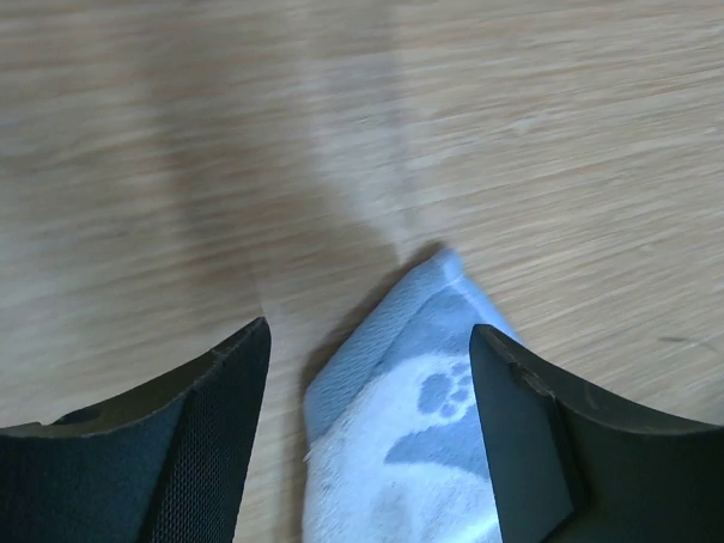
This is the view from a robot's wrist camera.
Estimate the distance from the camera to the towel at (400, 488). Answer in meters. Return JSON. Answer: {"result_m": 0.204}
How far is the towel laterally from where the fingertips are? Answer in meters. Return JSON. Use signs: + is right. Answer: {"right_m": 0.010}
